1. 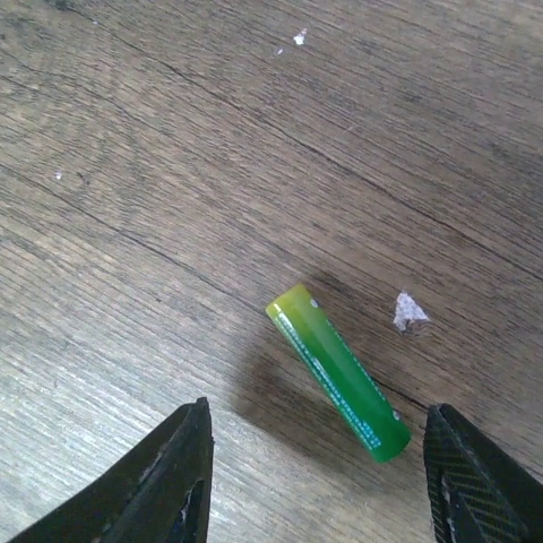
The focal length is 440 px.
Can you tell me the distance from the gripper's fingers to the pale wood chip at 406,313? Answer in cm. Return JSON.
{"value_cm": 3.1}
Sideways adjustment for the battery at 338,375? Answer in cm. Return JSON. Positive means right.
{"right_cm": 0.1}
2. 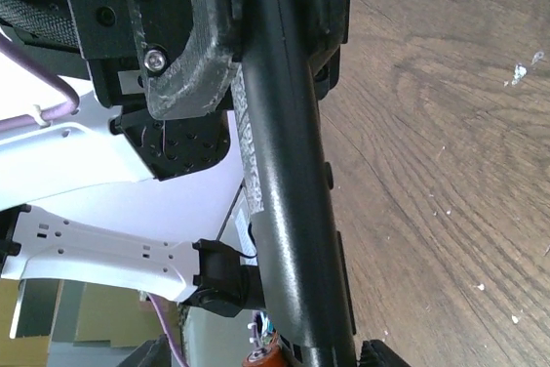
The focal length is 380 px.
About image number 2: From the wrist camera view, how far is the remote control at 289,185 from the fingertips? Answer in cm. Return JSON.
{"value_cm": 4.8}
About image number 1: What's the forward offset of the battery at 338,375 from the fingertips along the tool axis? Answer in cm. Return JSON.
{"value_cm": 0.5}
